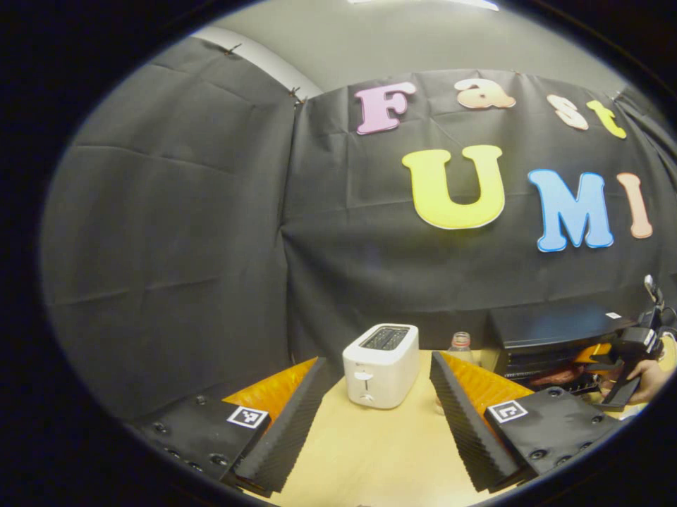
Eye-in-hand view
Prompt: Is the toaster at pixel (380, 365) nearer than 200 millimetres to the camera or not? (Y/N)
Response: N

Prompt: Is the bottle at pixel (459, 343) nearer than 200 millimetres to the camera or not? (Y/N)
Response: N

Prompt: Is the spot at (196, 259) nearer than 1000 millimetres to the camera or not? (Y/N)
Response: Y

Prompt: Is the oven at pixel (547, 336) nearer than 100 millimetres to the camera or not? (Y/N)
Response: N

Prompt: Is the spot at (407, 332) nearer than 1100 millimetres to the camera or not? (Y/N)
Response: Y

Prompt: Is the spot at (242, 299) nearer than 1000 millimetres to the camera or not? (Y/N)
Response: Y

